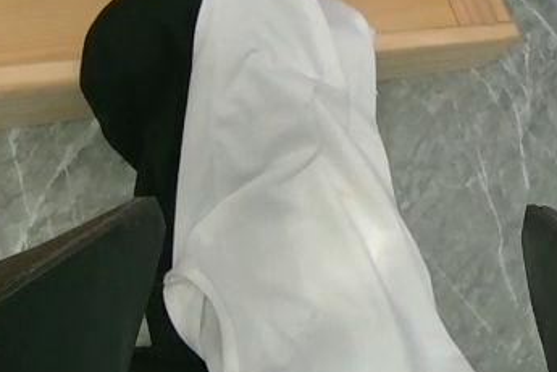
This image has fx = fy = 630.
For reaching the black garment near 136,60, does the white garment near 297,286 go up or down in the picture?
Up.
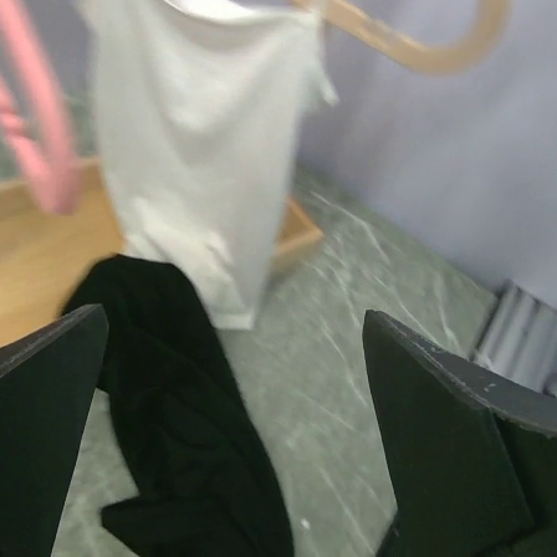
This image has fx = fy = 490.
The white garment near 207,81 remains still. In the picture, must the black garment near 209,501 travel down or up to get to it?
Up.
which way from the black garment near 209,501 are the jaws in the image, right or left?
Right.
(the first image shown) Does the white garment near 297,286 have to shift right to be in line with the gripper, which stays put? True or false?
True.
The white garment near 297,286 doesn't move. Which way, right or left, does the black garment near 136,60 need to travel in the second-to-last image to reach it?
Right.
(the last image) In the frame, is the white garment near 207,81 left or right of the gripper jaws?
Left.
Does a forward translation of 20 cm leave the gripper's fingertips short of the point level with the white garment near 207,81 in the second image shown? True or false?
True.
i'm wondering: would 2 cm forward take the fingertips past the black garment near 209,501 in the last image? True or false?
False.
